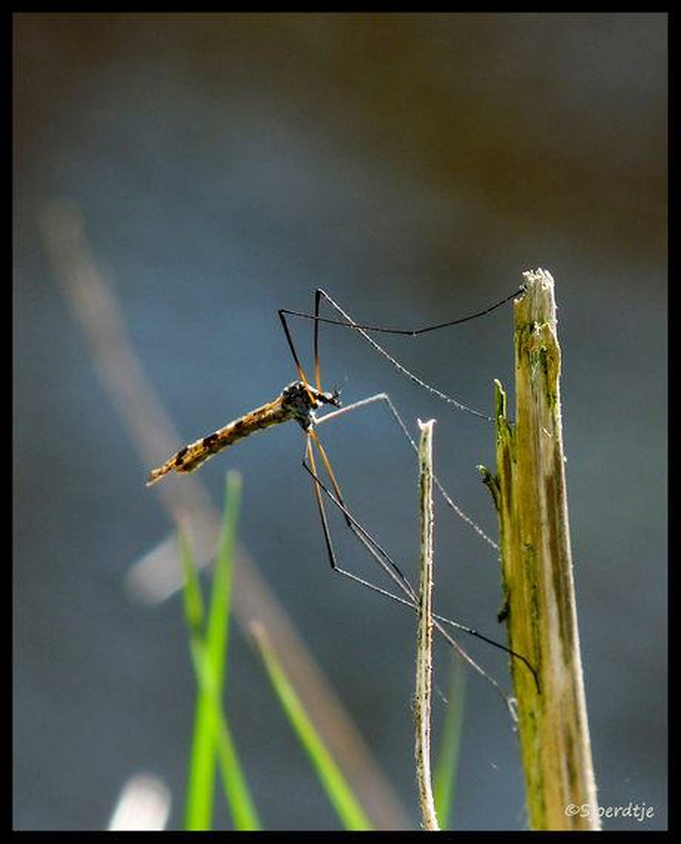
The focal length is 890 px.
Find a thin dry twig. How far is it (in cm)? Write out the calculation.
Position in the image: (424, 635)
Edges: (427, 422), (427, 828)
Span in the image = 828 − 422 = 406 px
Real span ≈ 3.9 cm
Distance from the camera = focal length × real span / span in the image = 890 × 3.9 / 406 = 8.5 cm
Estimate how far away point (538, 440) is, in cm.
9.5
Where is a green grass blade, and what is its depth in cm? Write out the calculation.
Position in the image: (213, 683)
Edges: (210, 825), (228, 476)
Span in the image = √((228 − 210)² + (825 − 476)²) = 349 px
Real span ≈ 3.2 cm
Distance from the camera = focal length × real span / span in the image = 890 × 3.2 / 349 = 8.2 cm
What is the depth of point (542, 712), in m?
0.09
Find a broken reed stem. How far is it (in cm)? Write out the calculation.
Position in the image: (544, 576)
Edges: (526, 274), (557, 825)
Span in the image = √((557 − 526)² + (825 − 274)²) = 552 px
Real span ≈ 5.5 cm
Distance from the camera = focal length × real span / span in the image = 890 × 5.5 / 552 = 8.9 cm
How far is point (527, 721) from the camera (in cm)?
8.6
